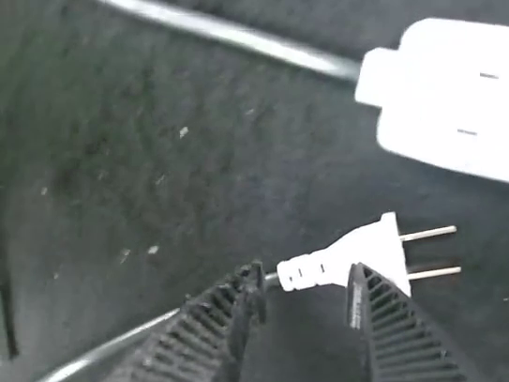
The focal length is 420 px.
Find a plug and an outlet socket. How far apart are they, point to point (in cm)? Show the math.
Plug: pixel (352, 259), depth ≈ 12.5 cm
Outlet socket: pixel (486, 102), depth ≈ 10.3 cm
Difference in the image plane ≈ 4.9 cm
Depth difference = 12.5 - 10.3 = 2.2 cm
Total distance = √(difference in the image plane² + depth difference²) = √(4.9² + 2.2²) = 5.4 cm
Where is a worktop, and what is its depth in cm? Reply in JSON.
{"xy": [141, 141], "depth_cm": 11.8}
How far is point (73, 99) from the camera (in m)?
0.116
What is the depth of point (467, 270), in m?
0.122
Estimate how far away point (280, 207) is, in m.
0.120
